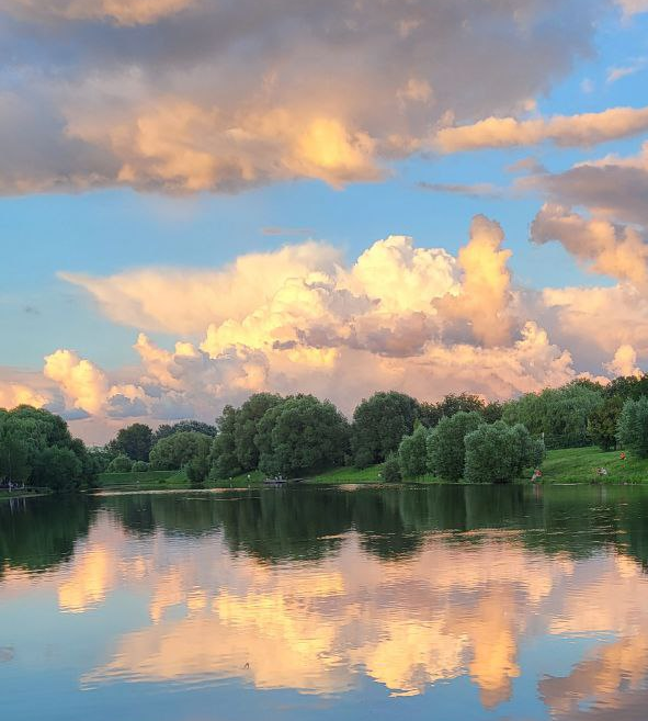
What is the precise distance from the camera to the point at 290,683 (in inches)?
866

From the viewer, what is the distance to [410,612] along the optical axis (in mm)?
29891

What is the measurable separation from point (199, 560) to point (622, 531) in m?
24.7

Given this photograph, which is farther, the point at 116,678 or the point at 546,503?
the point at 546,503

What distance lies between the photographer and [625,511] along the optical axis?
213 ft

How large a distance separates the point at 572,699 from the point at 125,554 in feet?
121

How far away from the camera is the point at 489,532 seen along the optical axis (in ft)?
184

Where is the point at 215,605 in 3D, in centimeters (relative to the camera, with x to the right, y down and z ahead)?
(-410, 923, 3312)

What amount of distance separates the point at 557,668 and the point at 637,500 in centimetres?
5662

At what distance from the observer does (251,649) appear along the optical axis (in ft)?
84.0

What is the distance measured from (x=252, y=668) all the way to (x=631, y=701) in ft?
31.8

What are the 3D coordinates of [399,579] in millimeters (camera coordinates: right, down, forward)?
(3172, 9194, 36781)

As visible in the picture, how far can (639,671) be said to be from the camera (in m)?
21.6

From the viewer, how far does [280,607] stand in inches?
1256

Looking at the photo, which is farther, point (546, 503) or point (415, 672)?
point (546, 503)

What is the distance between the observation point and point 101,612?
32750 millimetres

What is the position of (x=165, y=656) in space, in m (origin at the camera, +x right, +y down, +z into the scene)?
(-4.57, 8.51, 25.22)

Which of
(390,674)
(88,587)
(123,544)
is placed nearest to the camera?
(390,674)

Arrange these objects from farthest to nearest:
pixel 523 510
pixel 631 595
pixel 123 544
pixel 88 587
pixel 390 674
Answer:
pixel 523 510
pixel 123 544
pixel 88 587
pixel 631 595
pixel 390 674

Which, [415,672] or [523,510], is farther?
[523,510]

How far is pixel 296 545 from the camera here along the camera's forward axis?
52.8 m

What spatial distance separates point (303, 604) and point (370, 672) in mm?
10194

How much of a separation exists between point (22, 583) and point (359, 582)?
16.2 m
